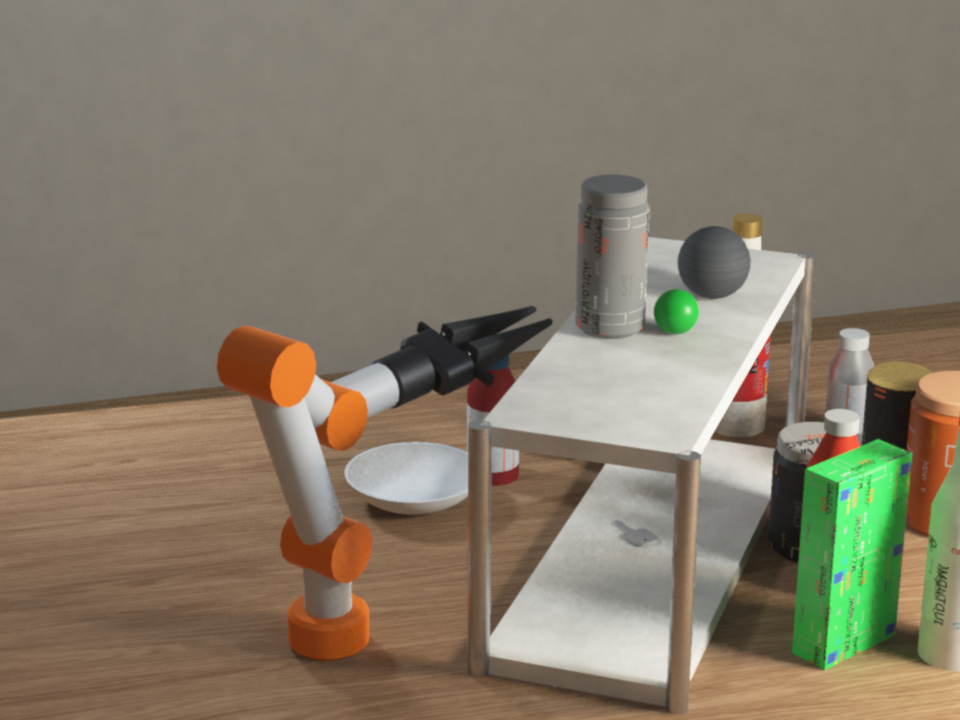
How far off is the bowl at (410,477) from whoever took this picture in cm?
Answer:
212 cm
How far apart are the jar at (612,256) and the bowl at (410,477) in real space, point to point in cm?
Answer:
40 cm
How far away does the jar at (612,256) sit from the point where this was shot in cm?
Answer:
183 cm
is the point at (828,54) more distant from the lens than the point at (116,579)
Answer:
yes
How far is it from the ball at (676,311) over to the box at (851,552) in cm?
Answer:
26 cm
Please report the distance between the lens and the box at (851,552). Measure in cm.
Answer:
176 cm
